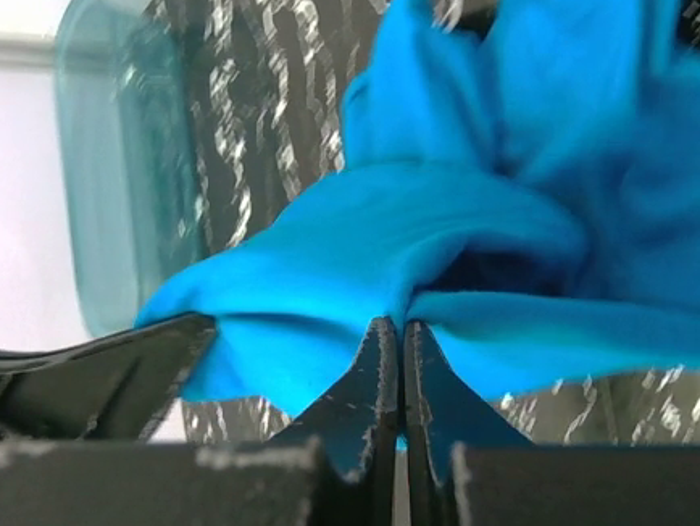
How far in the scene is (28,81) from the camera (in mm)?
777

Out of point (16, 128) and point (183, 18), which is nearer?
point (183, 18)

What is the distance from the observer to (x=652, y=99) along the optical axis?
0.229m

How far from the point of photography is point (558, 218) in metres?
0.235

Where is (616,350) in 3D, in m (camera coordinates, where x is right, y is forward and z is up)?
(0.083, 0.190, -0.027)

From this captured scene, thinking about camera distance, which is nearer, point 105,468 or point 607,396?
point 105,468

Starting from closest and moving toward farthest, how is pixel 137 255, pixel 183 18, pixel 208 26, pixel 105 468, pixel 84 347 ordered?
pixel 105 468
pixel 84 347
pixel 208 26
pixel 183 18
pixel 137 255

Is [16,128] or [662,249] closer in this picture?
[662,249]

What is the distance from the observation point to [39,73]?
0.784 meters

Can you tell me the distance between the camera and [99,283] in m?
0.770

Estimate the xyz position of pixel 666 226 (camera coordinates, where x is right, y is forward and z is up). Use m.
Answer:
(0.125, 0.239, 0.014)

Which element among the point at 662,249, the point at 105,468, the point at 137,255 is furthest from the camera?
the point at 137,255

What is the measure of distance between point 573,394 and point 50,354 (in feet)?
0.788

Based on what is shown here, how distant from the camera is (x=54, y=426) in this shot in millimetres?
277

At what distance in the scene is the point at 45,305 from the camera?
0.764 meters

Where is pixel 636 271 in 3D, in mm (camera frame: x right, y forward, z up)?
(116, 247, -4)

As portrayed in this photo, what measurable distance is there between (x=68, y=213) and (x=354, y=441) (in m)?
0.788

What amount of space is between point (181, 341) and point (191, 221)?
40.5 cm

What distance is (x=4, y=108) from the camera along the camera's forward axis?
760 mm

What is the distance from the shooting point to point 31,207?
76.7 cm

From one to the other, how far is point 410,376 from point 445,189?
15.5 cm

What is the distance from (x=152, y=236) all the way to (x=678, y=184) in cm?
59.4

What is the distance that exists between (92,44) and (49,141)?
0.128 metres
